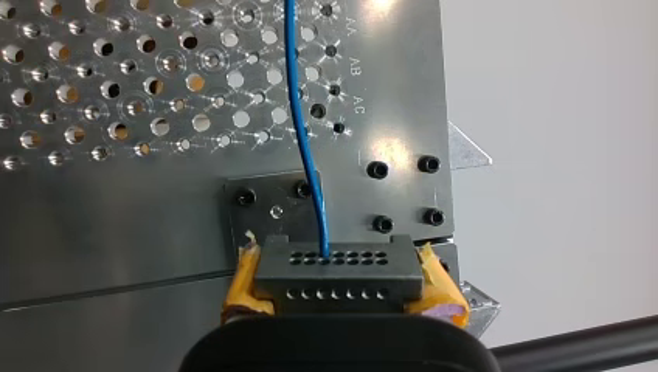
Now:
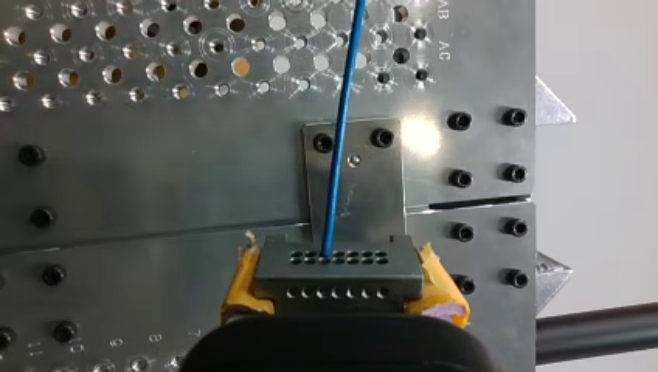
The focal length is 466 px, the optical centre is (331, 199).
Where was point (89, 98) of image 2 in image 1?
[7, 163]
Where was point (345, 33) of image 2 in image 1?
[262, 91]
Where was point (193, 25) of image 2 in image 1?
[111, 89]
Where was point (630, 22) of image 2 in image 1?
[538, 69]
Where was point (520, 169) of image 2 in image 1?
[438, 213]
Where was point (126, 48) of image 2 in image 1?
[44, 114]
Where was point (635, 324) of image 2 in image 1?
[566, 352]
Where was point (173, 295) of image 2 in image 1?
[99, 354]
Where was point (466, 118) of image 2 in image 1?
[382, 167]
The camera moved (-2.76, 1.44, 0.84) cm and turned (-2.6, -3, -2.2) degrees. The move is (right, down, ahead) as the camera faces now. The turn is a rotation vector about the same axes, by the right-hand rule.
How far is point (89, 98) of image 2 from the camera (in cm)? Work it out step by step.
Match in image 1: (7, 163)
Lens distortion: small
Corrected for the turn = (7, 163) rotated by (2.6, 3, 2.2) degrees = (42, 132)
Disparity in x = 42 - 89 = -47 px
Pixels from centre = 42 - 331 = -289 px
Depth = (focal length * move right - pixels from centre * move ahead) / disparity = (466 * (-2.76) - (-289) * 0.84) / (-47) = (-1286.16 - (-242.76)) / (-47) = -1043.4 / (-47) = 22.2 cm
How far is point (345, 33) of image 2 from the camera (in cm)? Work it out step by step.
Match in image 1: (262, 91)
Lens distortion: small
Corrected for the turn = (262, 91) rotated by (2.6, 3, 2.2) degrees = (291, 67)
Disparity in x = 291 - 345 = -54 px
Pixels from centre = 291 - 331 = -40 px
Depth = (focal length * move right - pixels from centre * move ahead) / disparity = (466 * (-2.76) - (-40) * 0.84) / (-54) = (-1286.16 - (-33.6)) / (-54) = -1252.56 / (-54) = 23.2 cm
